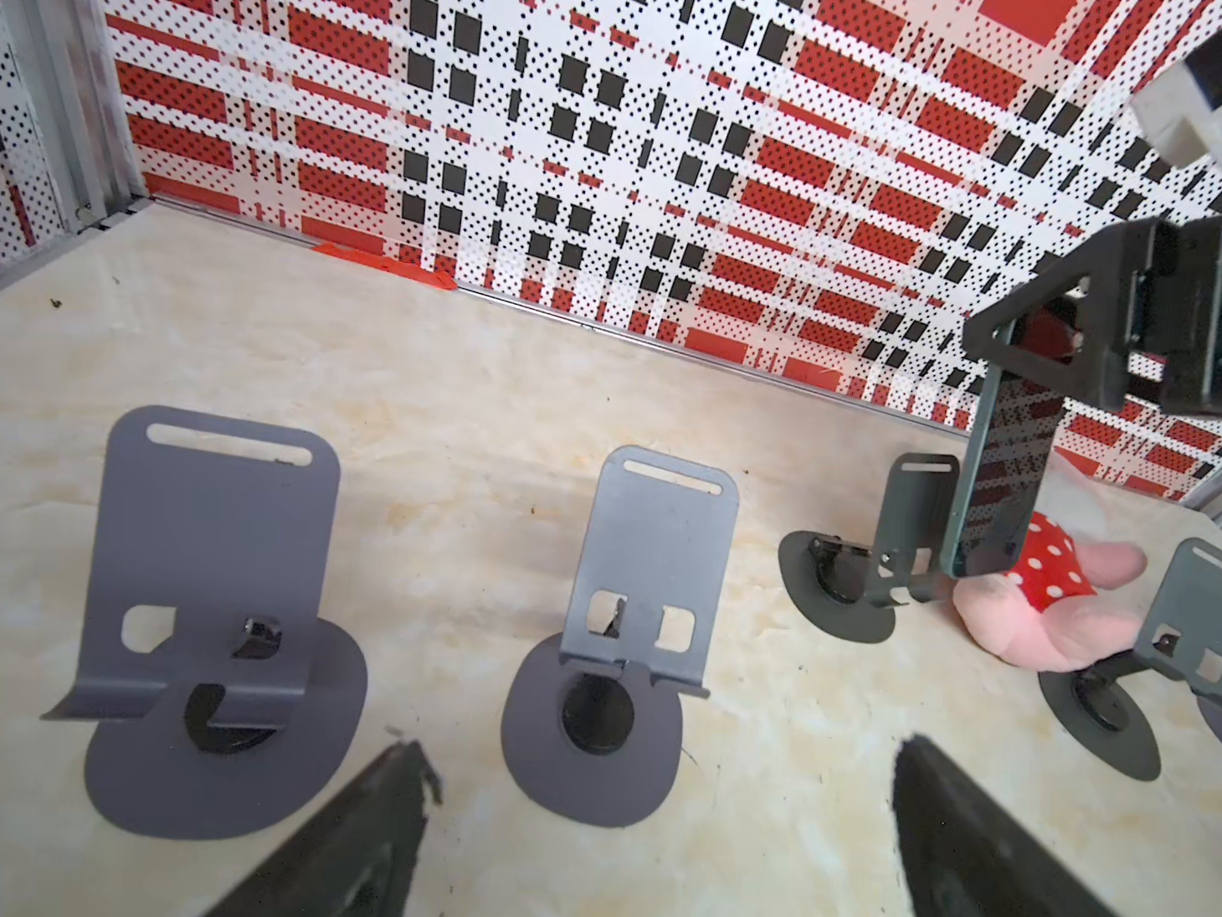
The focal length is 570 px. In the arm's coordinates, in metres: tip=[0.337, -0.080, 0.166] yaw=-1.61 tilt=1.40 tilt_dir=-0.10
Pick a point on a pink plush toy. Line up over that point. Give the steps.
Pink plush toy: pixel (1035, 614)
Spot straight below the gripper: below the picture
Error right in the picture ≈ 0.284 m
Error up in the picture ≈ 0.174 m
Picture right, in the arm's axes = (cos(yaw), sin(yaw)) = (cos(-1.61), sin(-1.61)) = (-0.039, -0.999)
Picture up, in the arm's axes = (-sin(yaw), cos(yaw)) = (0.999, -0.039)
Move = error right × picture right + error up × picture up = 0.284 × (-0.039, -0.999) + 0.174 × (0.999, -0.039) = (0.163, -0.291) m
New position = tip + move = (0.337, -0.080) + (0.163, -0.291) = (0.500, -0.371) m
Length of the move = √(0.163² + (-0.291)²) = 0.334 m
Lined up to begin with (within 0.02 m)? 0.334 ≥ 0.02, so no
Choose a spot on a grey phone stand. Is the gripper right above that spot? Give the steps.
Grey phone stand: pixel (226, 715)
Spot straight below the gripper: below the picture
Error right in the picture ≈ -0.103 m
Error up in the picture ≈ 0.050 m
Picture right, in the arm's axes = (cos(yaw), sin(yaw)) = (cos(-1.61), sin(-1.61)) = (-0.039, -0.999)
Picture up, in the arm's axes = (-sin(yaw), cos(yaw)) = (0.999, -0.039)
Move = error right × picture right + error up × picture up = -0.103 × (-0.039, -0.999) + 0.050 × (0.999, -0.039) = (0.054, 0.101) m
New position = tip + move = (0.337, -0.080) + (0.054, 0.101) = (0.391, 0.021) m
Length of the move = √(0.054² + 0.101²) = 0.115 m
Lined up (within 0.02 m)? 0.115 ≥ 0.02, so no
